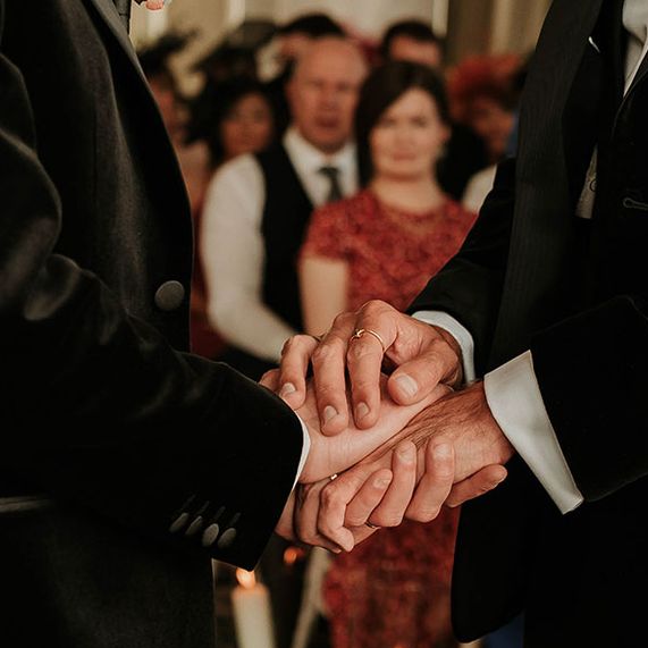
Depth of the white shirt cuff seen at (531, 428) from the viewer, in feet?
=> It's 4.9 feet away.
